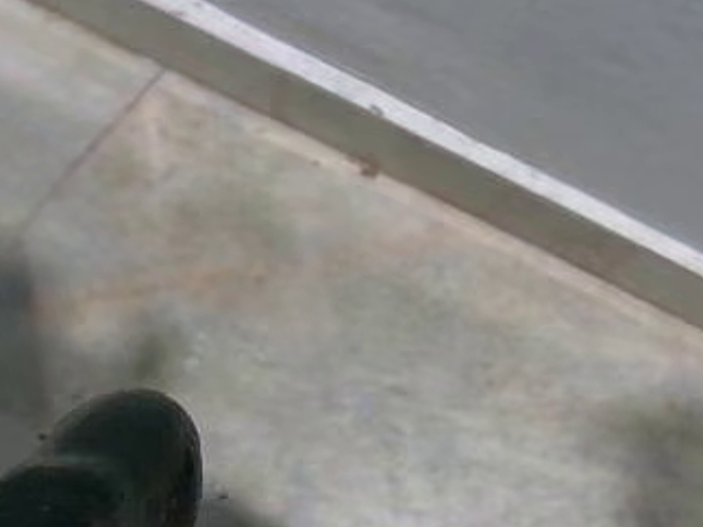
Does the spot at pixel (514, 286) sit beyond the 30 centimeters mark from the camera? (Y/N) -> Y
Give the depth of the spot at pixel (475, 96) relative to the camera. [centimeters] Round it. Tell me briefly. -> I'd estimate 59 centimeters.
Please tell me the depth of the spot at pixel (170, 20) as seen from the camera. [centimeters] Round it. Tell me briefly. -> 66 centimeters or so.
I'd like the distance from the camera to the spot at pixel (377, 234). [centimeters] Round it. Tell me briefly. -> It's about 70 centimeters away.
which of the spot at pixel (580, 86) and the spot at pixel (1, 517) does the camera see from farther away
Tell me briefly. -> It's the spot at pixel (580, 86).
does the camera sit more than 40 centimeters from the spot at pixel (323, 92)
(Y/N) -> Y
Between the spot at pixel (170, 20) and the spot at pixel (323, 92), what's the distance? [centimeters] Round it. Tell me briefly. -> Estimated: 12 centimeters.
